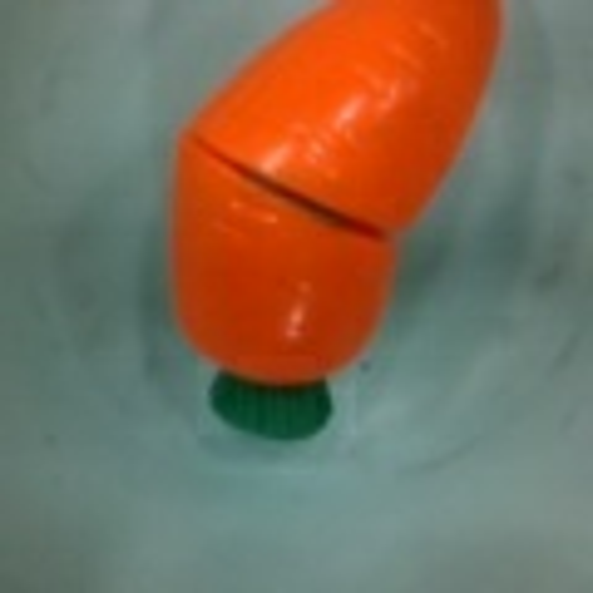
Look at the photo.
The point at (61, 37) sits 12 centimeters from the camera.
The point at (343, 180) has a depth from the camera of 10 centimeters.
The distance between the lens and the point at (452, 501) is 13 centimeters.
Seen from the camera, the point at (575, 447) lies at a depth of 12 centimeters.
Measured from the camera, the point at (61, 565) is 11 centimeters away.
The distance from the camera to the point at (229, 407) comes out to 12 centimeters.
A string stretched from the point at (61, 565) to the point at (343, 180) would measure 7 centimeters.
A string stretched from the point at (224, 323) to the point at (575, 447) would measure 6 centimeters.
